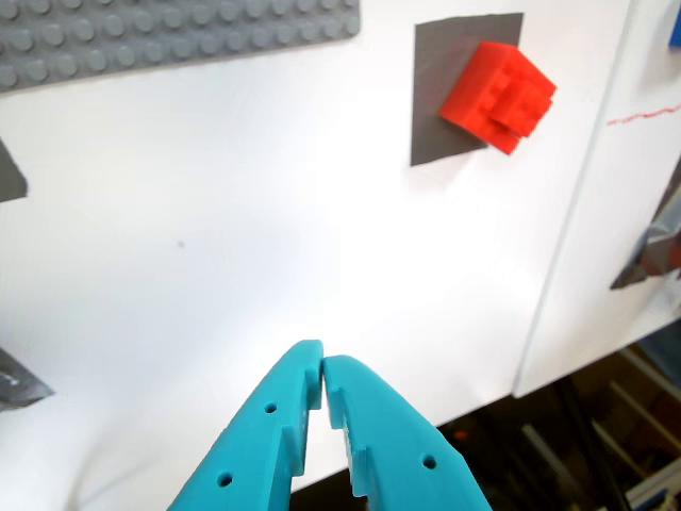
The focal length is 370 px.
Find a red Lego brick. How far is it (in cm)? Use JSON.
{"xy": [500, 98], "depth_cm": 13.5}
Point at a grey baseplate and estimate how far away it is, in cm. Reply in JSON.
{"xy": [53, 39], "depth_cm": 9.8}
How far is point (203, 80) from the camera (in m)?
0.117
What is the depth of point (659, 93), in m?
0.185
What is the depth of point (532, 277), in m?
0.237
